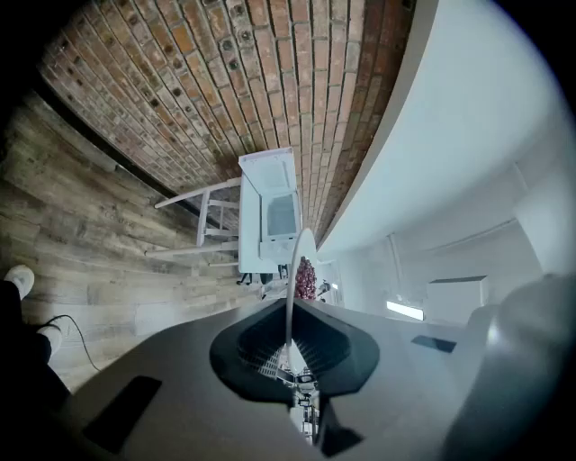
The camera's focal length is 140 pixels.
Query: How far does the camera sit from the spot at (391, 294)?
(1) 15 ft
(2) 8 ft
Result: 2
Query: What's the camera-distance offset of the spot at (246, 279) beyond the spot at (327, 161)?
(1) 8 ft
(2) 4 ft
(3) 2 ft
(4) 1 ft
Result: 2
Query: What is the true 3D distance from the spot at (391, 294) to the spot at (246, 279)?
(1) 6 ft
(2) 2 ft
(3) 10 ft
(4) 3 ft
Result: 3
